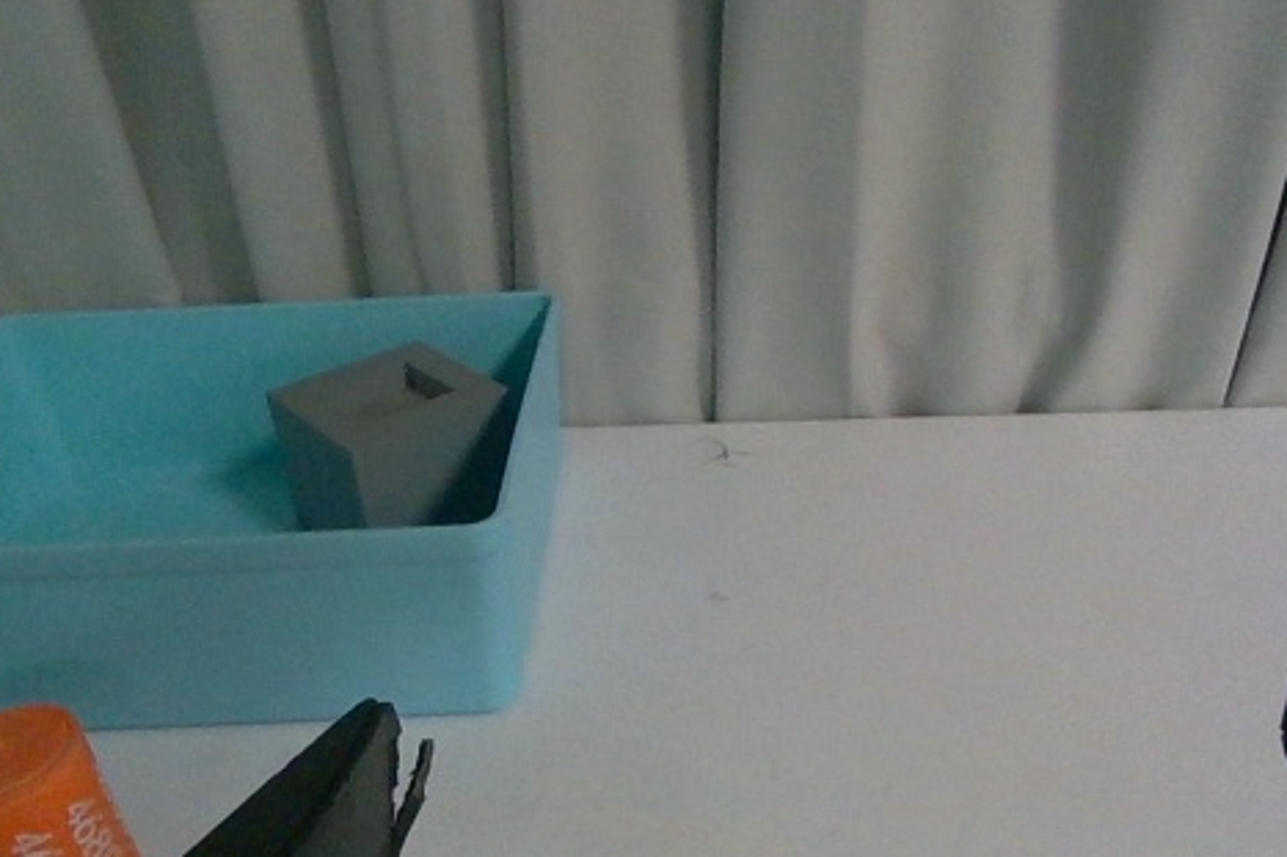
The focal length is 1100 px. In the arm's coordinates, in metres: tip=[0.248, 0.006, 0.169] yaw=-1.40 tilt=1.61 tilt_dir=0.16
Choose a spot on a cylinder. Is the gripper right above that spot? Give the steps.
Cylinder: at (23, 833)
Going straight down, the gripper lands: below the picture
Offset right in the picture ≈ -0.237 m
Offset up in the picture ≈ 0.179 m
Picture right, in the arm's axes = (cos(yaw), sin(yaw)) = (cos(-1.40), sin(-1.40)) = (0.170, -0.985)
Picture up, in the arm's axes = (-sin(yaw), cos(yaw)) = (0.985, 0.170)
Move = offset right × picture right + offset up × picture up = -0.237 × (0.170, -0.985) + 0.179 × (0.985, 0.170) = (0.136, 0.264) m
Goal = tip + move = (0.248, 0.006) + (0.136, 0.264) = (0.384, 0.270) m
Distance to move = √(0.136² + 0.264²) = 0.297 m
Lined up (within 0.02 m)? 0.297 ≥ 0.02, so no
